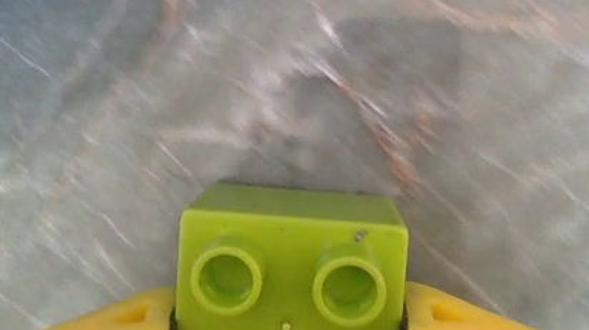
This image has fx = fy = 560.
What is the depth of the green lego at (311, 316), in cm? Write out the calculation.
Actual span ≈ 3.2 cm
Endpoints: (174, 305), (404, 324)
Span in the image = √((404 − 174)² + (324 − 305)²) = 231 px
Depth = focal length × actual span ÷ span in the image = 560 × 3.2 ÷ 231 = 7.8 cm
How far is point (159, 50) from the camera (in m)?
0.099
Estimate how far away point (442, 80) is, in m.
0.093
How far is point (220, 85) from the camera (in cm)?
9.8
